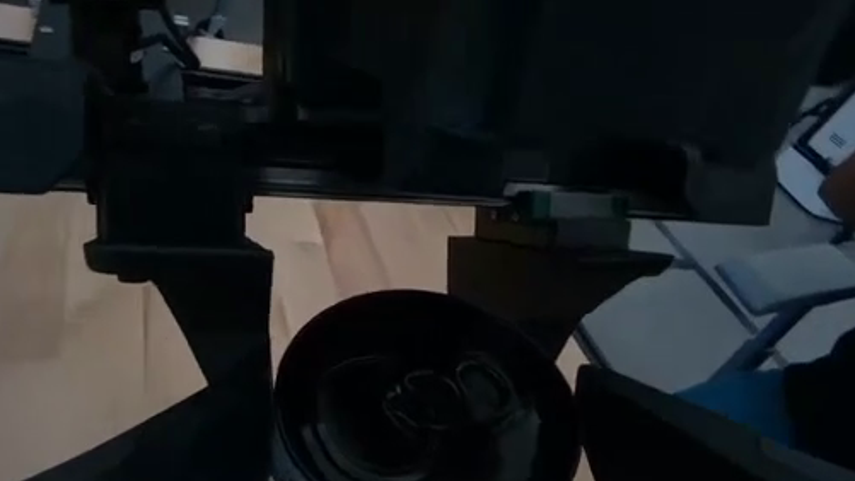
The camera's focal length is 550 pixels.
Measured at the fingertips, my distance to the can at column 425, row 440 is 1 inch.
